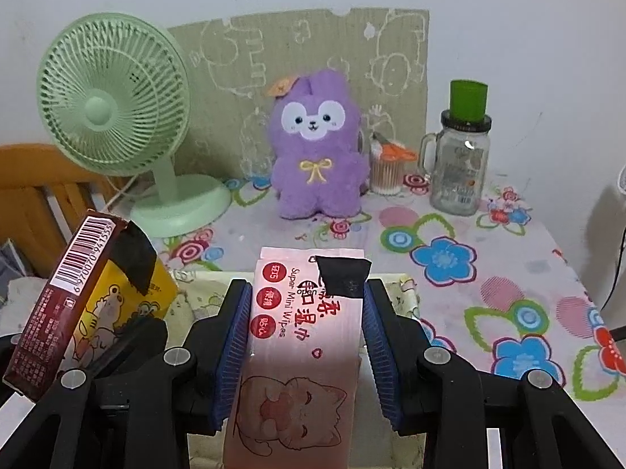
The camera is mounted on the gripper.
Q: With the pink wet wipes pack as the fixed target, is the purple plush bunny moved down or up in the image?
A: down
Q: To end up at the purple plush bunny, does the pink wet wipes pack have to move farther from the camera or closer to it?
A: farther
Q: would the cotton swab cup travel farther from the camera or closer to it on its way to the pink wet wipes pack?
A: closer
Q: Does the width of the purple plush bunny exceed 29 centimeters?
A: no
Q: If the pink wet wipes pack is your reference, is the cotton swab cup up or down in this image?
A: up
